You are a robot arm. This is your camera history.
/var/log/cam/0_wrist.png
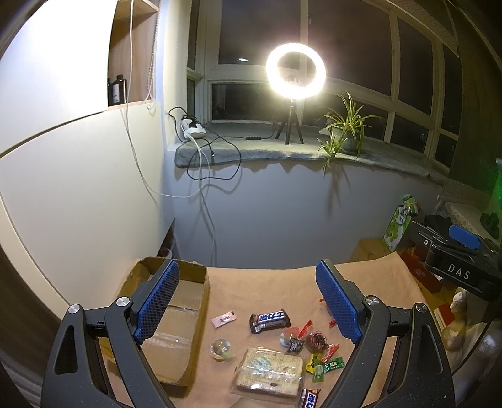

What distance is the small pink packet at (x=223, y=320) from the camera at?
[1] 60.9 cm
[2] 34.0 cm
2
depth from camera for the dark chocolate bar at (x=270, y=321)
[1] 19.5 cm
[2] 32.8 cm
2
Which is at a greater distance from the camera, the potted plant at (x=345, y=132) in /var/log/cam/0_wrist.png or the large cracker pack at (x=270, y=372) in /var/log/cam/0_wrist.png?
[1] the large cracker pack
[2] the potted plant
2
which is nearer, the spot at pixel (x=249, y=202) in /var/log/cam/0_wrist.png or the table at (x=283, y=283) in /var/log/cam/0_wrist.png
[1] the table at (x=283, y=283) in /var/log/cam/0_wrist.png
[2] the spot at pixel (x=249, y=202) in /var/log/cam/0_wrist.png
1
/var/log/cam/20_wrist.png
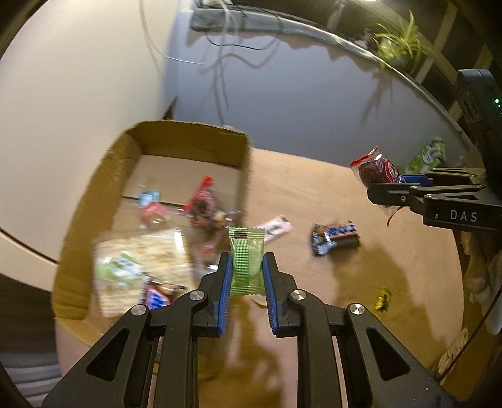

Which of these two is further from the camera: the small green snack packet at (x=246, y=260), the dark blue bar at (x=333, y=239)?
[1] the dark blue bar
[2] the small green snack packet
1
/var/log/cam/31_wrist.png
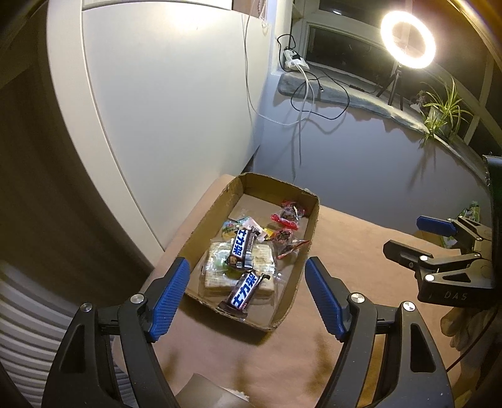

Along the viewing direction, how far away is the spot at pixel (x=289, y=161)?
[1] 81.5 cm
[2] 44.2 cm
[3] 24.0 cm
1
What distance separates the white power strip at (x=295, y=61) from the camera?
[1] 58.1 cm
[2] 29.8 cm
1
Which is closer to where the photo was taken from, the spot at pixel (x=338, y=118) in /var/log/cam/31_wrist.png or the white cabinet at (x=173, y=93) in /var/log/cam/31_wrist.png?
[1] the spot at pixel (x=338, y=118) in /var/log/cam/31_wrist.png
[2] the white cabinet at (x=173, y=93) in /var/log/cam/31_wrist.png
2
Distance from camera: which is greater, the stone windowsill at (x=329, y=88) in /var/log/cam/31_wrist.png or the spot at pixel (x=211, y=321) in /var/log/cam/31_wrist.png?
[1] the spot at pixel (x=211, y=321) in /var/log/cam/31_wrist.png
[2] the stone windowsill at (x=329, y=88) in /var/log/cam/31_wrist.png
2
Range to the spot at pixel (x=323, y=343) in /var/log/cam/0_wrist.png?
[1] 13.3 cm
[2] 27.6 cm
2
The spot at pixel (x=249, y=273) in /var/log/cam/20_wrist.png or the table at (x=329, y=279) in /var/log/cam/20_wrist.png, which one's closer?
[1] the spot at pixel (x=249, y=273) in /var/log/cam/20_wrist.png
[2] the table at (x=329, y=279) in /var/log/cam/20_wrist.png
1
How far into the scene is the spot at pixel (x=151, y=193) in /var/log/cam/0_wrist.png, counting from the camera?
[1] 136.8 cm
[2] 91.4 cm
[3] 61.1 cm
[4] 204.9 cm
3
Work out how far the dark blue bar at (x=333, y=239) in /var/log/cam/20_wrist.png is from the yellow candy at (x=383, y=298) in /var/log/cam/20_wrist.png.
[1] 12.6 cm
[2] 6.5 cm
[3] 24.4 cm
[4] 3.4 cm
1
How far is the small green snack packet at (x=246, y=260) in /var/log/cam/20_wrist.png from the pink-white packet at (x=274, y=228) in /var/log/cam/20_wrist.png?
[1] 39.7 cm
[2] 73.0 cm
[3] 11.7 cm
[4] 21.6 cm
3
